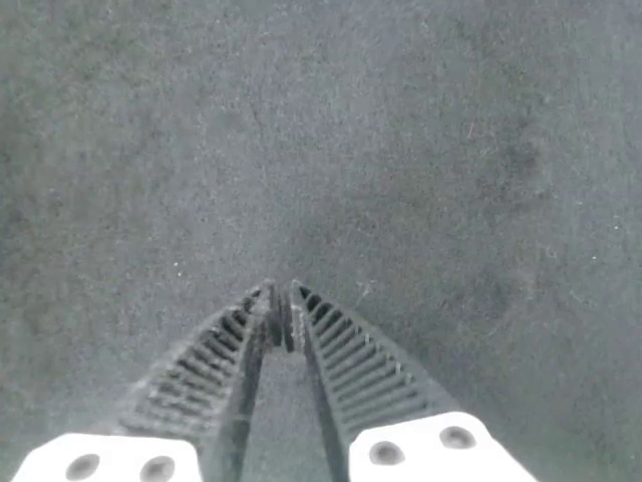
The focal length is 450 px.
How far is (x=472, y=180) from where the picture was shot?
15.3cm

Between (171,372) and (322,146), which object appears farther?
(322,146)

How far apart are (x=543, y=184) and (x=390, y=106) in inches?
2.32

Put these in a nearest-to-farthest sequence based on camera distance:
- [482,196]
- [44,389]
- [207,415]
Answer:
[207,415] → [44,389] → [482,196]

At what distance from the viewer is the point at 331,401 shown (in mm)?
88

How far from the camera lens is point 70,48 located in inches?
5.32

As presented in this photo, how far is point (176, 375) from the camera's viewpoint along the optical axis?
0.091m

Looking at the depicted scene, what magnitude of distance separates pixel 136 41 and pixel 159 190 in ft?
0.148

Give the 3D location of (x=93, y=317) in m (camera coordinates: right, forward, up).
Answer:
(-0.065, 0.134, -0.025)

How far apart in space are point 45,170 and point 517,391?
0.163m

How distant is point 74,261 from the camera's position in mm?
134

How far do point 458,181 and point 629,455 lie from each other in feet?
0.376

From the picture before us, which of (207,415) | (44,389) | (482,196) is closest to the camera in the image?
(207,415)

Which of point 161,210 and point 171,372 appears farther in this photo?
point 161,210

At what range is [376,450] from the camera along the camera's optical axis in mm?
76

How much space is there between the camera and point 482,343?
0.152 metres

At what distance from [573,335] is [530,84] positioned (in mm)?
87

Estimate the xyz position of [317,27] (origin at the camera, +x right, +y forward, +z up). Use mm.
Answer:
(1, 146, 66)

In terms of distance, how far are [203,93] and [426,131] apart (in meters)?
0.073

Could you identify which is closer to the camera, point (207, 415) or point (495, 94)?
point (207, 415)

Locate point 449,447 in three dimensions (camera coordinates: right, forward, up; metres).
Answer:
(0.023, 0.077, -0.036)

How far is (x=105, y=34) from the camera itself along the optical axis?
137 millimetres

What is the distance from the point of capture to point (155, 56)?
13.9 centimetres
